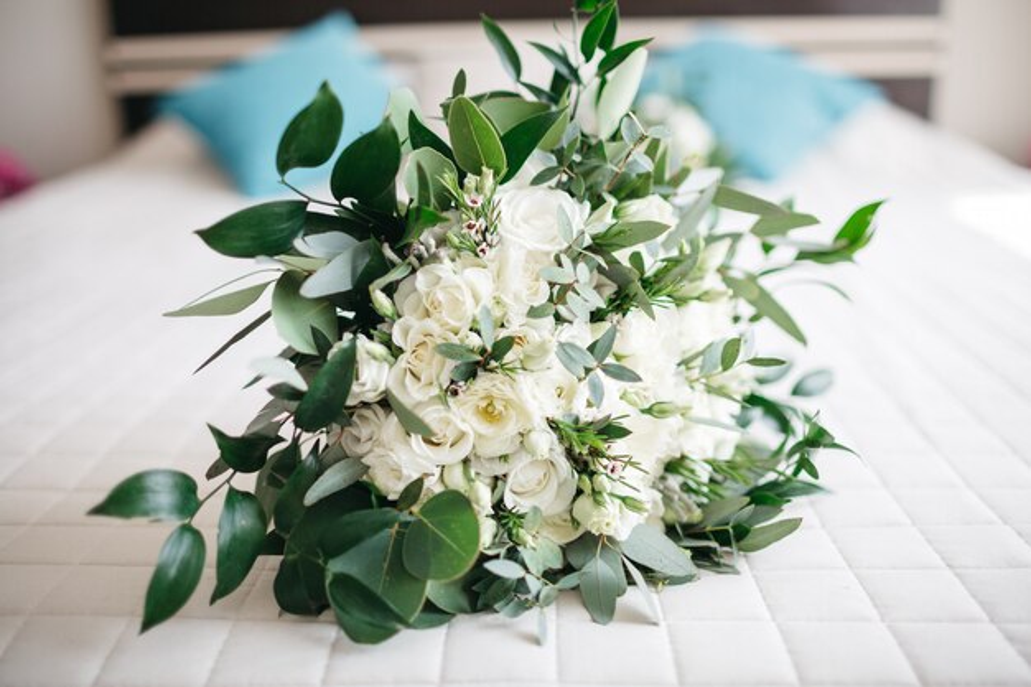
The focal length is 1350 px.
Question: Give me the width of the white flower at (445, 294), please. Report lengths in m.
Answer: Something like 0.059 meters.

Question: the white rose at (537, 218) how wide
Report lengths in m.
Answer: It's about 0.056 meters across.

Question: narrower than 0.017 meters, the green leaf at (152, 496)? Yes or no?
Answer: No.

Question: Distance from the green leaf at (152, 496) to the white flower at (445, 294)? Report lengths in m.
Answer: Just about 0.206 meters.

Question: How far is the green leaf at (152, 496) from where the picture was taken? Report lengths in m.
Answer: The depth is 0.773 meters.

